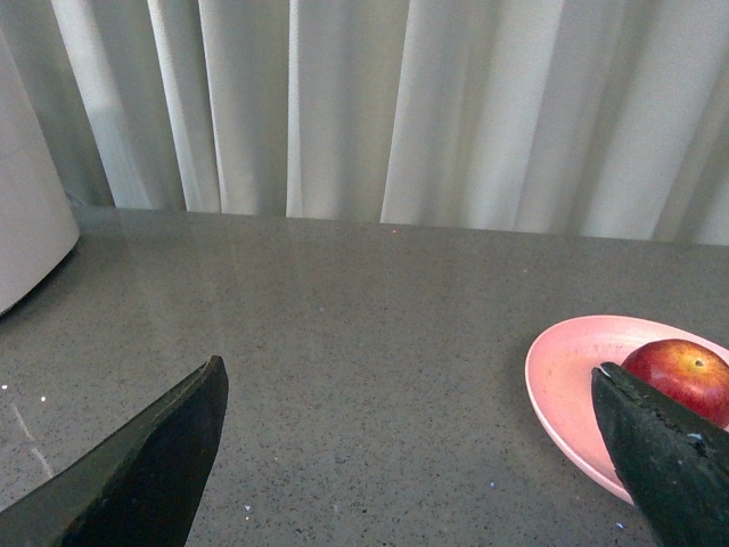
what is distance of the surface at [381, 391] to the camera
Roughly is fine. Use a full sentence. The surface at [381, 391] has a depth from the camera of 0.42 metres.
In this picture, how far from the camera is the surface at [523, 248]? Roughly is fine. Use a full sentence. In this image, the depth of the surface at [523, 248] is roughly 0.66 metres.
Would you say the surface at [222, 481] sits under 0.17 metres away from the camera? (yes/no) no
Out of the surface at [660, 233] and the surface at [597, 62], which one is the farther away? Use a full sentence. Of the surface at [660, 233] and the surface at [597, 62], the one with the larger depth is the surface at [660, 233].
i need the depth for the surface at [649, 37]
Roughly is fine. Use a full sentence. The camera is separated from the surface at [649, 37] by 0.56 metres.
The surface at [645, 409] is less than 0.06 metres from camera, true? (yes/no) no
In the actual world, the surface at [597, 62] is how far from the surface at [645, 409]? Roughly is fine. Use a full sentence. The distance from the surface at [597, 62] to the surface at [645, 409] is 0.63 metres.
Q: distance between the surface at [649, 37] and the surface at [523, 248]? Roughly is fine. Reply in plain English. Straight-line distance, the surface at [649, 37] to the surface at [523, 248]: 0.30 metres.
